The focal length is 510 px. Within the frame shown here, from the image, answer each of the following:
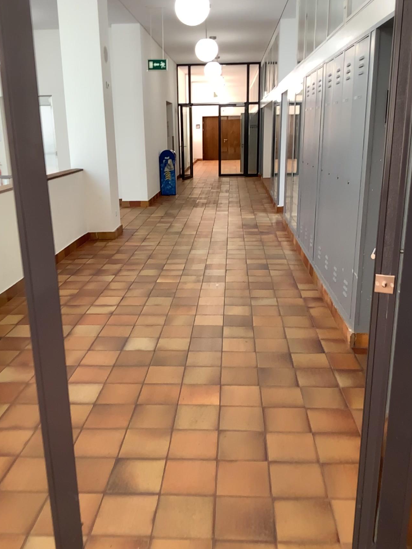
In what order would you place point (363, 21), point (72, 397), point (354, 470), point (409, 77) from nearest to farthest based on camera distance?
point (409, 77) → point (354, 470) → point (72, 397) → point (363, 21)

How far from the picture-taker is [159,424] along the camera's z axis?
2.82 meters

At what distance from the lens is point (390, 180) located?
1.35m

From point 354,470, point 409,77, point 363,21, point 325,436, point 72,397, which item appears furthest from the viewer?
point 363,21

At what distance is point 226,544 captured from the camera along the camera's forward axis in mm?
2001

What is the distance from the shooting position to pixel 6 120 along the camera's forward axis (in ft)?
4.14

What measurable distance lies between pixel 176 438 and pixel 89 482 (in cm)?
51

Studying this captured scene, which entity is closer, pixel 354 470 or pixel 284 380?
pixel 354 470

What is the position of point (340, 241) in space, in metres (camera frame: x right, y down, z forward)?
(1.08, -0.27, 4.13)

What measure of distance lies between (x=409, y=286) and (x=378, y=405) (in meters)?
0.35

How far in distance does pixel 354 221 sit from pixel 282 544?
2.41m

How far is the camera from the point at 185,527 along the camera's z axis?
209 cm

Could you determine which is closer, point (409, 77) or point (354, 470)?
point (409, 77)

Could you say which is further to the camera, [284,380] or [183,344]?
[183,344]

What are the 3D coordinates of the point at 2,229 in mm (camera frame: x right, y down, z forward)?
(-1893, -423, 4742)

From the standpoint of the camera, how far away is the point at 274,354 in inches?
145

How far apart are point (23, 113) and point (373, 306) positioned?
3.48 ft

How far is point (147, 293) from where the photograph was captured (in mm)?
4946

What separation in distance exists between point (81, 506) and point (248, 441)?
89 centimetres

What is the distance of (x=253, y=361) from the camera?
11.7 ft

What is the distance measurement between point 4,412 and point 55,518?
5.22 ft

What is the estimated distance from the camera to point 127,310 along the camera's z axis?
14.9ft

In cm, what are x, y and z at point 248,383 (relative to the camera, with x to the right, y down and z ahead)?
(27, 69, 326)
